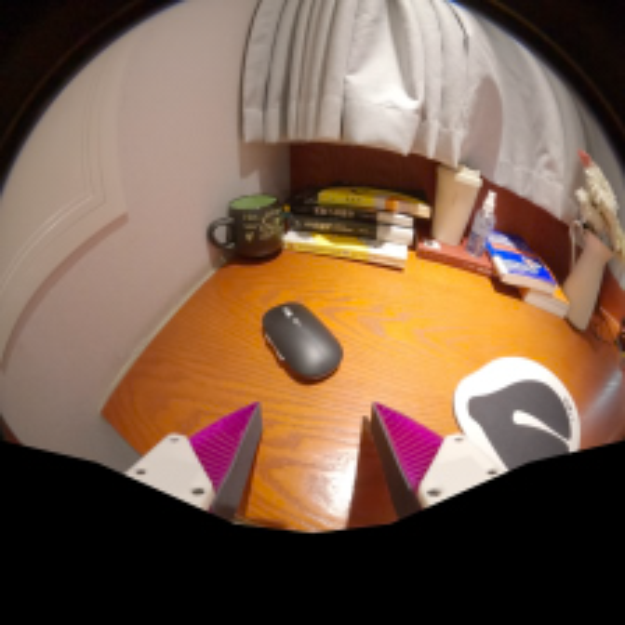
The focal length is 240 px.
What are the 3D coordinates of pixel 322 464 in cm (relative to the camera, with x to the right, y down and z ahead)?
(0.8, 12.6, 17.2)

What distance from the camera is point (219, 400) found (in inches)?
8.46

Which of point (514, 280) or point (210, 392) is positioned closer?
point (210, 392)

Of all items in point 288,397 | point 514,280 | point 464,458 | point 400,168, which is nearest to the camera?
point 464,458

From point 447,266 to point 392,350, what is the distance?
0.248m

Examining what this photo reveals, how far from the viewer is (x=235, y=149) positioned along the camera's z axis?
328 mm

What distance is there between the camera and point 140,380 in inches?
8.75

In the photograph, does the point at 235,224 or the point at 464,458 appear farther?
the point at 235,224

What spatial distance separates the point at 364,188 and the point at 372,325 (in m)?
0.322

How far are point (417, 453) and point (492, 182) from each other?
592 millimetres

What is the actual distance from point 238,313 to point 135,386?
165 millimetres

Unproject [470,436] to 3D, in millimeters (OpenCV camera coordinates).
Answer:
(151, 120, 174)

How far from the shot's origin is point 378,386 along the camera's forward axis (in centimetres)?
22.8

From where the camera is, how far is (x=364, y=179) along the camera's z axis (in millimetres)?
501

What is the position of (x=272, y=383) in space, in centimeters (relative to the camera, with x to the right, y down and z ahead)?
(-4.1, 7.1, 23.2)

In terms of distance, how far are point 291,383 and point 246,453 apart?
123mm

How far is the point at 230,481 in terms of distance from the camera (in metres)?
0.078

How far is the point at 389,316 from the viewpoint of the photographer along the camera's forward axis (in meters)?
0.303

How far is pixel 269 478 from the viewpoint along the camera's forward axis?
0.162 meters

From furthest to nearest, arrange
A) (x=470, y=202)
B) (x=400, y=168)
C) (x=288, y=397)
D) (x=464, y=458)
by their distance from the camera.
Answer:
(x=400, y=168), (x=470, y=202), (x=288, y=397), (x=464, y=458)

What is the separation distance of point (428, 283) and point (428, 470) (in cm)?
33.5

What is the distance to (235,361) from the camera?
25.1cm

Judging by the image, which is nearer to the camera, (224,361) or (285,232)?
(224,361)
